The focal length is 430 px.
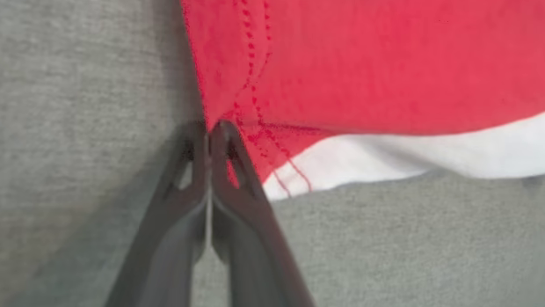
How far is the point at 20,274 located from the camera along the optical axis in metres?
0.075

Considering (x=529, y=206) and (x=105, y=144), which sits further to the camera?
(x=529, y=206)

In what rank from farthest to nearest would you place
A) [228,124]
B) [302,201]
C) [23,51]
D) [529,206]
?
1. [529,206]
2. [302,201]
3. [228,124]
4. [23,51]

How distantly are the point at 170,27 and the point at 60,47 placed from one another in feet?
0.084

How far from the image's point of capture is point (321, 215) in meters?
0.130

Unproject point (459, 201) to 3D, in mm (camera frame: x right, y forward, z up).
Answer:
(73, 186, -18)

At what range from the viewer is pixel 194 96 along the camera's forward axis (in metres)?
0.099

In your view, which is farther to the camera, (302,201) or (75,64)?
(302,201)

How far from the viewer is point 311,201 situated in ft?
0.417

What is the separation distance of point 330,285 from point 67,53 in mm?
101

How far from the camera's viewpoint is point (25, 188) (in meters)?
0.072

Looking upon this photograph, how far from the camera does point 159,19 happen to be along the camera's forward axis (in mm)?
87

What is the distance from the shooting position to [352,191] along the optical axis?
0.451 feet

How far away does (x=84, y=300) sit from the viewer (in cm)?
8.4

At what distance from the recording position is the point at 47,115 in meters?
0.073

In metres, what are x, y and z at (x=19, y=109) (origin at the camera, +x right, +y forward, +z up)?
(-0.044, 0.070, 0.007)

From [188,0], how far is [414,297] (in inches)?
5.38

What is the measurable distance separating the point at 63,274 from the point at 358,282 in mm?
95

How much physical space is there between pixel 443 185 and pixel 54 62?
0.148 metres

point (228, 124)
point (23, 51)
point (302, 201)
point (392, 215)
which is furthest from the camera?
point (392, 215)

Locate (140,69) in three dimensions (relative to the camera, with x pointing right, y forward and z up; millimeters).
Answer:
(-27, 85, 17)

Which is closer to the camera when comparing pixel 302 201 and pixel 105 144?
pixel 105 144
